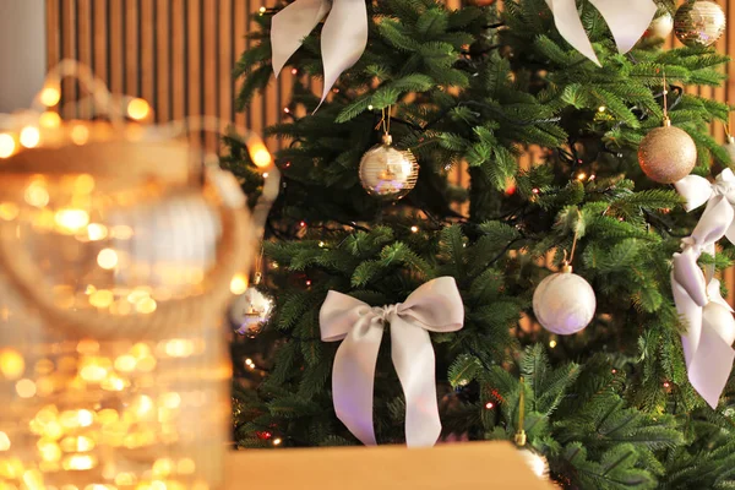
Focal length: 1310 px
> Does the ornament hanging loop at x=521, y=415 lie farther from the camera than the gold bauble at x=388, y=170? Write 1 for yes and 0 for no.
0
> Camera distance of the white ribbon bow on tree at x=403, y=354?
1.66m
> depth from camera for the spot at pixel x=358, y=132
1.83m
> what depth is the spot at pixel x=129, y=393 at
0.93m
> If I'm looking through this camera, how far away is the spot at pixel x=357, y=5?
1.73m
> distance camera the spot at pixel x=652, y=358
1.69m
